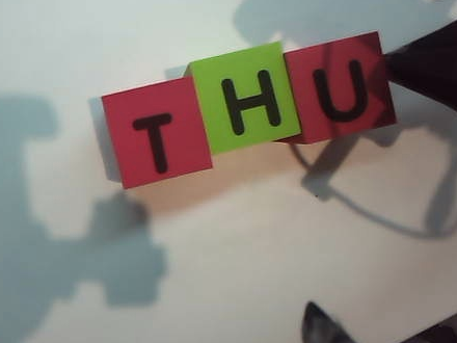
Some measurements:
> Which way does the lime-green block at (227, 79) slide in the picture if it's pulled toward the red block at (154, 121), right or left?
Left
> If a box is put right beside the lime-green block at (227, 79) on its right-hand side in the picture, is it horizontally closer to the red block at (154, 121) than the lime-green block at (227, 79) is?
No
